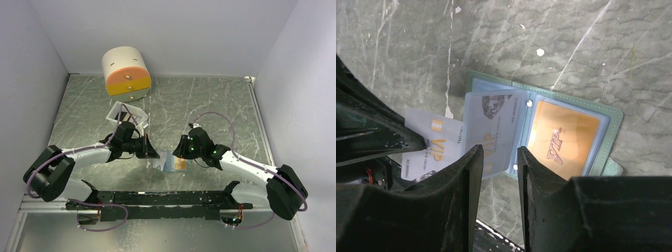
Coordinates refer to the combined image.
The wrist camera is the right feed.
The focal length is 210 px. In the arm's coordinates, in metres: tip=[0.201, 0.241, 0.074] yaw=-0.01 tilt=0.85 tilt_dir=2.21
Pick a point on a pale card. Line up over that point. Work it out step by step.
Pale card: at (431, 147)
Spot straight below the gripper: (540, 129)
Gap right in the picture: about -0.073 m
Gap up in the picture: about -0.012 m
Picture right, in the arm's axes = (cos(yaw), sin(yaw)) = (cos(-0.01), sin(-0.01)) = (1.000, -0.010)
Picture up, in the arm's axes = (-sin(yaw), cos(yaw)) = (0.010, 1.000)
Move = gap right * picture right + gap up * picture up = -0.073 * (1.000, -0.010) + (-0.012) * (0.010, 1.000) = (-0.073, -0.011) m
New position = tip + move = (0.201, 0.241) + (-0.073, -0.011) = (0.128, 0.230) m
Length of the move = sqrt((-0.073)^2 + (-0.011)^2) = 0.074 m
Lined up already (within 0.02 m)? 0.074 >= 0.02, so no
